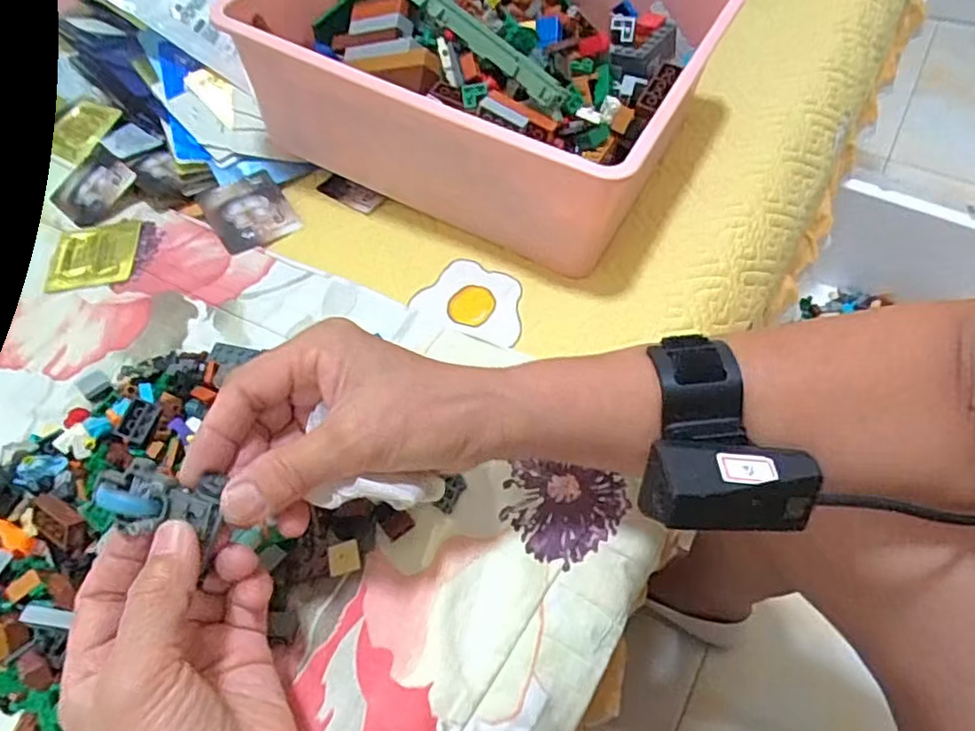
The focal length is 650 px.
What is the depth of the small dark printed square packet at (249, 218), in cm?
49.9
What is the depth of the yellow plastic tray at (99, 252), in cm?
49.0
